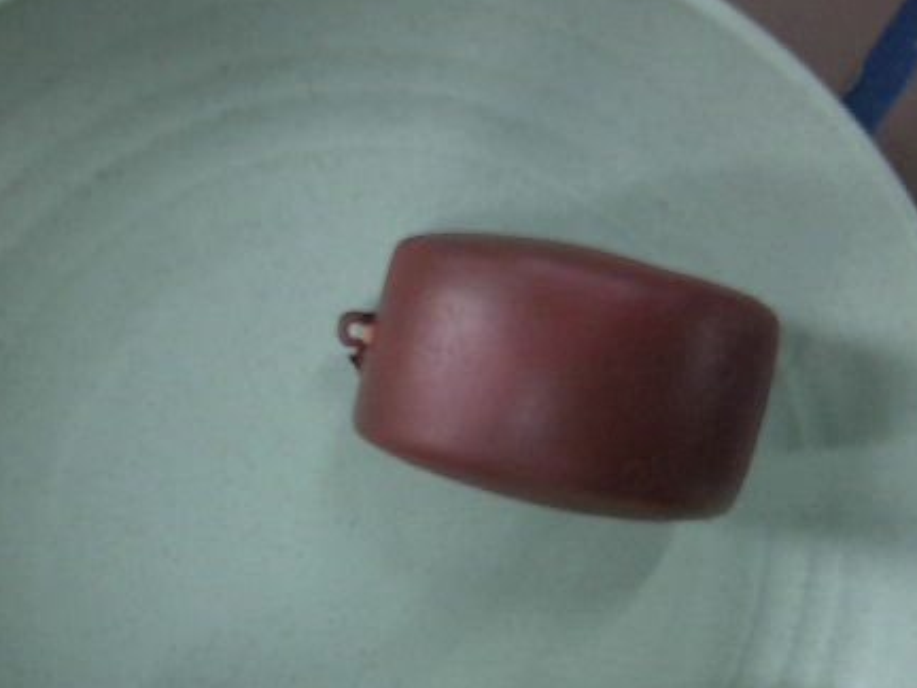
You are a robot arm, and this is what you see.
1. In the camera's frame, what displacement brings the pale green plate at 56,551 to where the brown bun at 563,374 is? Give left/right, up/down and forward/back.
right: 7.7 cm, up: 2.6 cm and back: 2.2 cm
2. Based on the image, is the brown bun less than 1.7 cm across? Yes or no?
no
